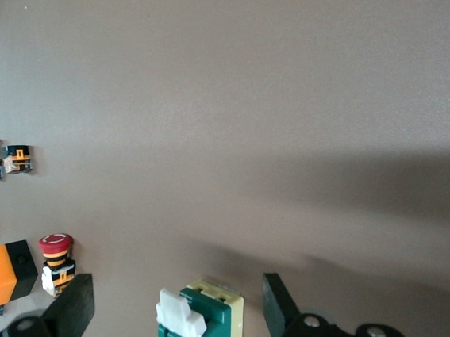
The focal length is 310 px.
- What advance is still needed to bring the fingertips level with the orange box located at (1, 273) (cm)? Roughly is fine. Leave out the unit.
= 30
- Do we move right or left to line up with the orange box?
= left
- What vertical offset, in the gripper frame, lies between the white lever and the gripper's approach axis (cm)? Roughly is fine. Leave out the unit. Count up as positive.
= -3
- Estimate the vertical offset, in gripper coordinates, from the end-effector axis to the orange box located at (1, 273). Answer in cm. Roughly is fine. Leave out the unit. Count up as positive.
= -13
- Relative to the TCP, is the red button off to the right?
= no
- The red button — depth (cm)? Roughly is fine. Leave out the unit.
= 39
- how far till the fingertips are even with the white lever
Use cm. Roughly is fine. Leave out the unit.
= 3
